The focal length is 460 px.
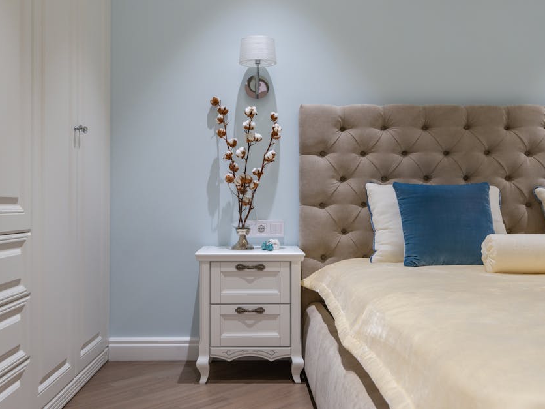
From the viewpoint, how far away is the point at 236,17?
245 centimetres

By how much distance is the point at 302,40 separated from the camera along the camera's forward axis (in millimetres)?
2454

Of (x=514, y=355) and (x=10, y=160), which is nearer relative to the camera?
(x=514, y=355)

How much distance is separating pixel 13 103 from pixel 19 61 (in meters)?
0.15

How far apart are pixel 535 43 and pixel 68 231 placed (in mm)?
2557

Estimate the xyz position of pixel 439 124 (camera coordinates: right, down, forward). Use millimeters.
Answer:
(852, -411, 2381)

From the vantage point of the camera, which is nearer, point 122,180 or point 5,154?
point 5,154

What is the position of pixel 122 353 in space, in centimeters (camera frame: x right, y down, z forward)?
(-78, 78, 238)

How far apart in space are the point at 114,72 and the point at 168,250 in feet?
3.22

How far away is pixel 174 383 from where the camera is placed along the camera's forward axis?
2072 mm

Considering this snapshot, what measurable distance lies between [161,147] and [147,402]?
1.24 m

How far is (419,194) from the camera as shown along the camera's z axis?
203 cm

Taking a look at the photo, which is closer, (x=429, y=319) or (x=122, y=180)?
(x=429, y=319)

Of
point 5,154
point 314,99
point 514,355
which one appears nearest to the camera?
point 514,355

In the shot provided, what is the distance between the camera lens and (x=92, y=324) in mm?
2138

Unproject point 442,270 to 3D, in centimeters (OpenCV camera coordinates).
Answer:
(64, 25, 174)

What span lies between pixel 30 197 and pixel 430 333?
1.31 m

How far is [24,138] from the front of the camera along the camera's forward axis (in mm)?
1489

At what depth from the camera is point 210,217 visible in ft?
7.96

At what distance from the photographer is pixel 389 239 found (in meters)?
2.11

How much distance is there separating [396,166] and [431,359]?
1584 millimetres

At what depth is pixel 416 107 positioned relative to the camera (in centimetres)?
238

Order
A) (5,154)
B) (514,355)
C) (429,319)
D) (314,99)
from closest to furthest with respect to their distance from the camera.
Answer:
1. (514,355)
2. (429,319)
3. (5,154)
4. (314,99)
